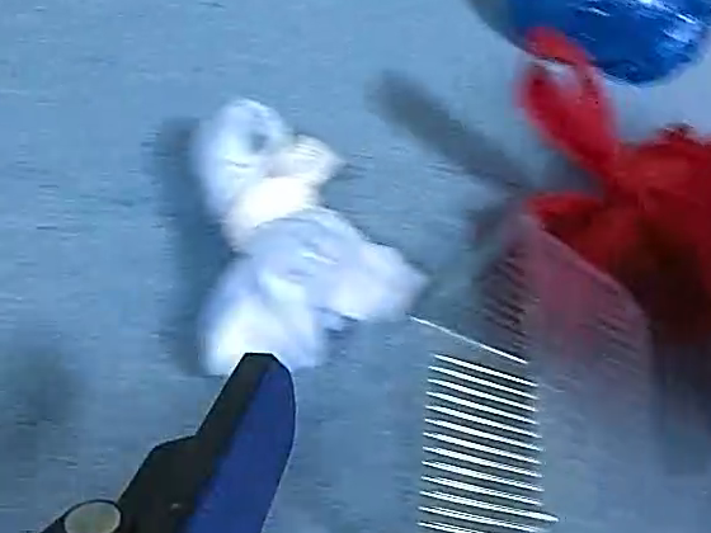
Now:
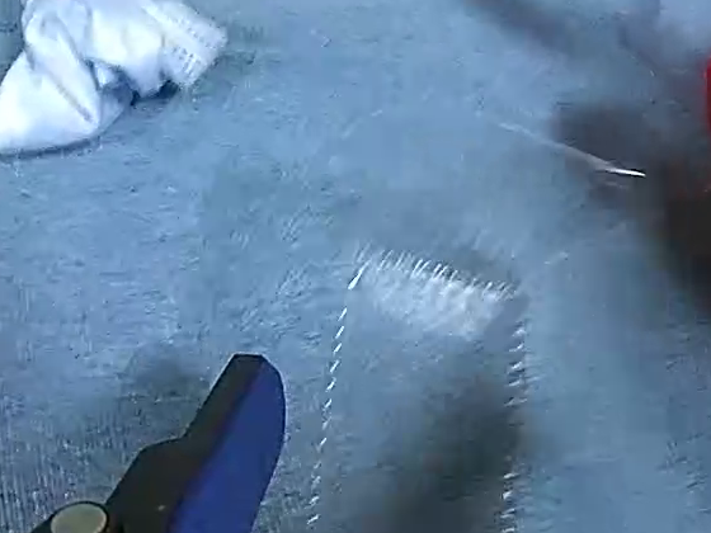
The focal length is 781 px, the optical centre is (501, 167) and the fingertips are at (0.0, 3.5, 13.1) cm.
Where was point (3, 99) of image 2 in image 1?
[219, 321]
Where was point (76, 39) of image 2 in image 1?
[315, 289]
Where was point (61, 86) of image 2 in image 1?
[288, 322]
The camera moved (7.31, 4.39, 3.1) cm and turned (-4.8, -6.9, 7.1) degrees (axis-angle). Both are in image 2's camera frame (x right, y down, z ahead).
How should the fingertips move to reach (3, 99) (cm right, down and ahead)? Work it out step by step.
Same point in image 1: (219, 321)
Lens distortion: too large to triangulate
Depth ≈ 14.8 cm
Right of the camera ≈ -11.1 cm
Down from the camera ≈ -1.5 cm
From the fingertips = (right, down, depth) - fingertips = (-11.1, -1.5, 14.8) - (0.0, 3.5, 13.1) = (-11.1, -5.0, 1.7) cm
Between the fingers? no
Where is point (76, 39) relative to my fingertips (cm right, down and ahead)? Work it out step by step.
Same point in image 1: (315, 289)
Lens distortion: too large to triangulate
Depth ≈ 15.1 cm
Right of the camera ≈ -9.3 cm
Down from the camera ≈ -2.8 cm
From the fingertips = (right, down, depth) - fingertips = (-9.3, -2.8, 15.1) - (0.0, 3.5, 13.1) = (-9.3, -6.3, 2.0) cm
Between the fingers? no
